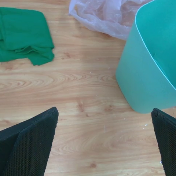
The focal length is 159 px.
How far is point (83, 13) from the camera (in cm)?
50.4
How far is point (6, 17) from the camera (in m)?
0.477
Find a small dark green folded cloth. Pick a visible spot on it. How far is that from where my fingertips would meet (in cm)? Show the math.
Where the fingertips would meet: pixel (103, 109), depth ≈ 14.9 cm
Small dark green folded cloth: pixel (21, 35), depth ≈ 47.9 cm
Ahead = object depth − fingertip depth = 47.9 − 14.9 = 33.0 cm
Right of the fingertips ≈ -25.4 cm
Down from the fingertips ≈ -18.6 cm
Total distance = √(ahead² + right² + down²) = √(33.0² + (-25.4)² + (-18.6)²) = 45.6 cm
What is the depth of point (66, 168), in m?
0.429
